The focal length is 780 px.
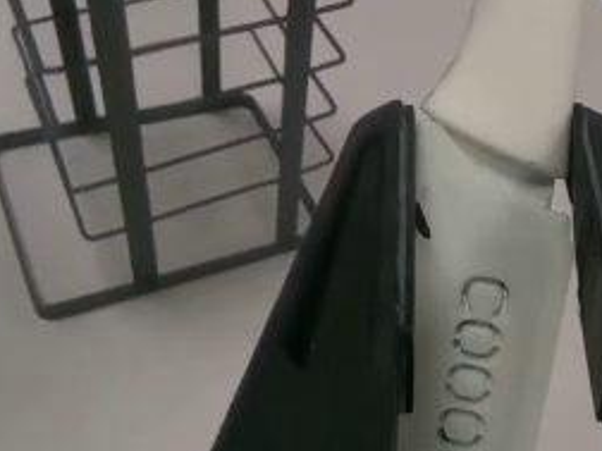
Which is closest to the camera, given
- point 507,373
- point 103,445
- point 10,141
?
point 507,373

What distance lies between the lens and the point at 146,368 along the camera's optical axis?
0.403 meters

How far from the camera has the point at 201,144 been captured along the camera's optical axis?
500mm

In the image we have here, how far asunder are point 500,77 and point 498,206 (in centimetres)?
1.9

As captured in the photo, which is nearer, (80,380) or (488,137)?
(488,137)

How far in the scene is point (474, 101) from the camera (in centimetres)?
11.3

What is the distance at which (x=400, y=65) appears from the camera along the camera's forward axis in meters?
0.591

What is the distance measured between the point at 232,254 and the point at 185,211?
39 mm

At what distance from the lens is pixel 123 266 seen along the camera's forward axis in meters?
0.435

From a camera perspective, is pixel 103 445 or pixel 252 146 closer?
pixel 103 445

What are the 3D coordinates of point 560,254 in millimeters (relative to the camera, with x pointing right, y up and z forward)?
(40, -5, 116)

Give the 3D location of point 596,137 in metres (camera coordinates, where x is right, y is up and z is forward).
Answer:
(0.043, 0.013, 0.108)

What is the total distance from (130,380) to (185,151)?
153mm

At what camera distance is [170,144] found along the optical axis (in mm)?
496

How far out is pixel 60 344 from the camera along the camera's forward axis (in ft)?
1.322

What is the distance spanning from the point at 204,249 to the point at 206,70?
11.1 centimetres

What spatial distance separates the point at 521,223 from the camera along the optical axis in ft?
0.375

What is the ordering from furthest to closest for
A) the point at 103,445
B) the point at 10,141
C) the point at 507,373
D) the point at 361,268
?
the point at 10,141 → the point at 103,445 → the point at 507,373 → the point at 361,268

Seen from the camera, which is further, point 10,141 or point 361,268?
point 10,141

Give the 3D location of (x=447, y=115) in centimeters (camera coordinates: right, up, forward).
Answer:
(2.2, 1.6, 11.4)

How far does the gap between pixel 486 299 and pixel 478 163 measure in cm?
2.1

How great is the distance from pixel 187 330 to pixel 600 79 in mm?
401

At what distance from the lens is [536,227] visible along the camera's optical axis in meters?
0.115
